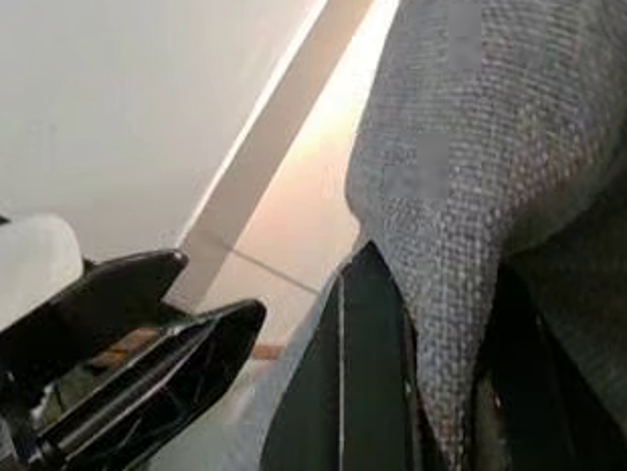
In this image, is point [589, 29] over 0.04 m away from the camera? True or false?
true

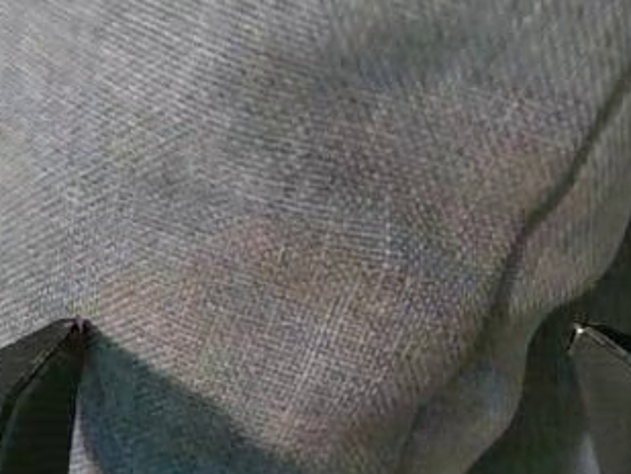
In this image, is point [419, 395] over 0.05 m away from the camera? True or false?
true

